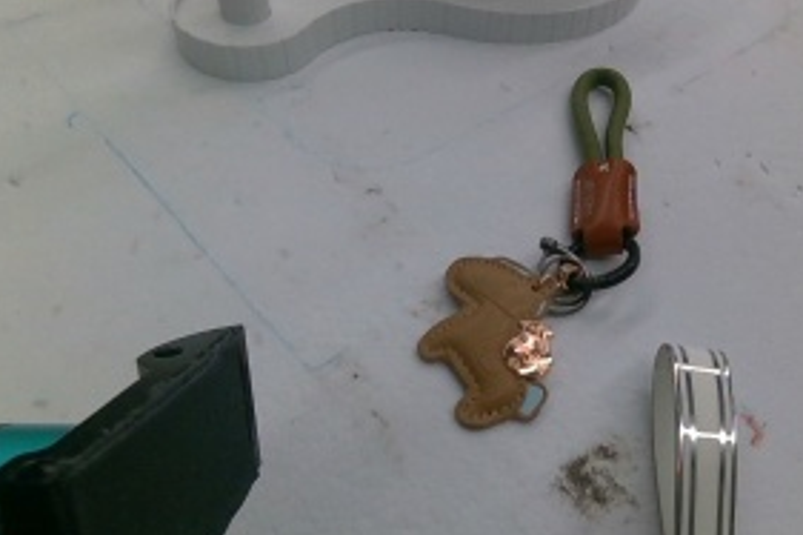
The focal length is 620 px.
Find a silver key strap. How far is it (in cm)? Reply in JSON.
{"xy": [695, 476], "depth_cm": 16.2}
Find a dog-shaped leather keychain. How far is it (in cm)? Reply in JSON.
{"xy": [495, 333], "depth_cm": 19.1}
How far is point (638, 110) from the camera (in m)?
0.272
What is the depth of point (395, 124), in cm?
24.8
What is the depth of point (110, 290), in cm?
19.1
